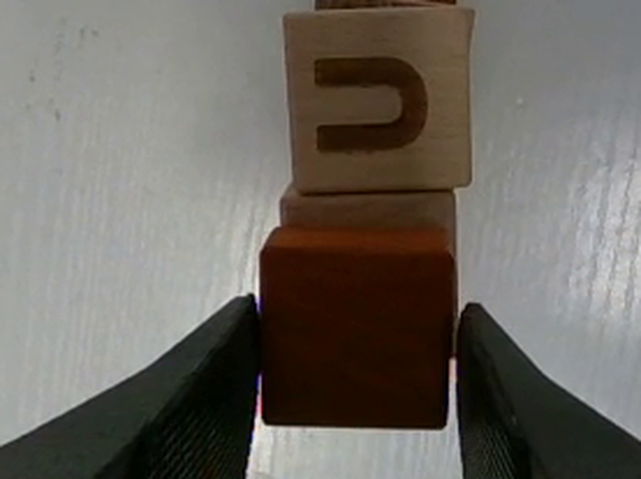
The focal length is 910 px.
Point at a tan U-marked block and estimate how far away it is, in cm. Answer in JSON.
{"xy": [380, 75], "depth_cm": 14.6}
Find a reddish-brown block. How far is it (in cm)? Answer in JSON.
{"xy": [355, 301], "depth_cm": 13.9}
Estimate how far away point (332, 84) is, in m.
0.147
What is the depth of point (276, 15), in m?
0.231
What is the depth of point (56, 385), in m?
0.254
